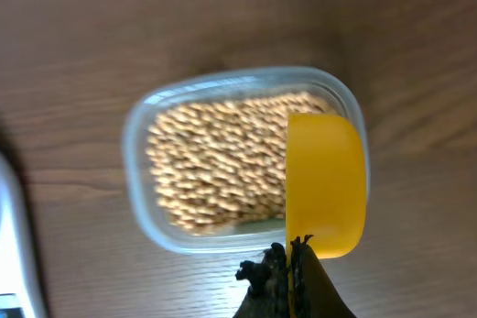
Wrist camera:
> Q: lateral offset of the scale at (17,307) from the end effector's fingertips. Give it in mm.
Close to 246mm to the left.
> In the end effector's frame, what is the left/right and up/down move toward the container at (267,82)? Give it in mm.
Go 9mm to the left and 38mm up.
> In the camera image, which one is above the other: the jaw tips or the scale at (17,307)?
The jaw tips appear above the scale at (17,307) in the camera image.
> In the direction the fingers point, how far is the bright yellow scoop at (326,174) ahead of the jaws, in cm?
3cm forward.
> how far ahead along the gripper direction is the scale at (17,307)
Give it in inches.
5in more.
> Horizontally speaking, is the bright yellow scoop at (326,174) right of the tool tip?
Yes.
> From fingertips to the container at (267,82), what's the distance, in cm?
Estimated at 14cm.
